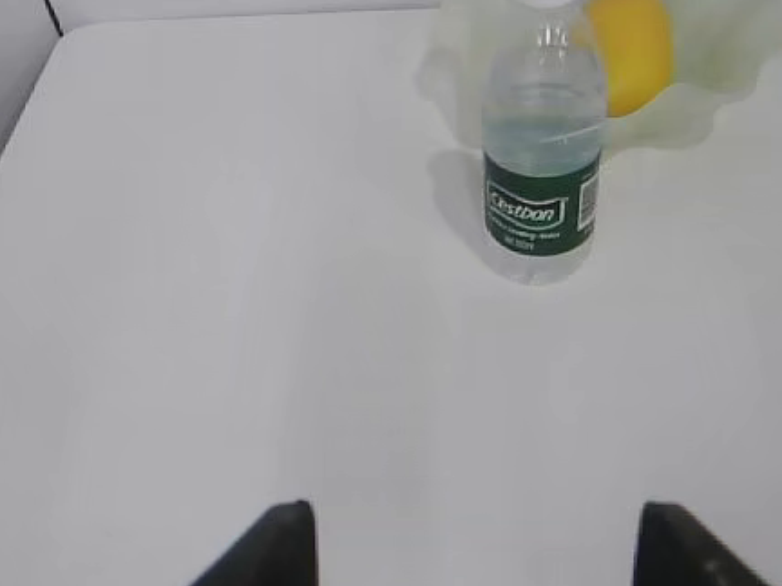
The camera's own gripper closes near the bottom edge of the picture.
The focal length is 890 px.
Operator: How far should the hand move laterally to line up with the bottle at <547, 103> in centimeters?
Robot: 3.8 cm right
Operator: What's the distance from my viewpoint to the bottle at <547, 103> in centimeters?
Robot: 39.7 cm
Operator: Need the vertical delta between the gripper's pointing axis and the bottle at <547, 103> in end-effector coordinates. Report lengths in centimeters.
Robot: 2.4 cm up
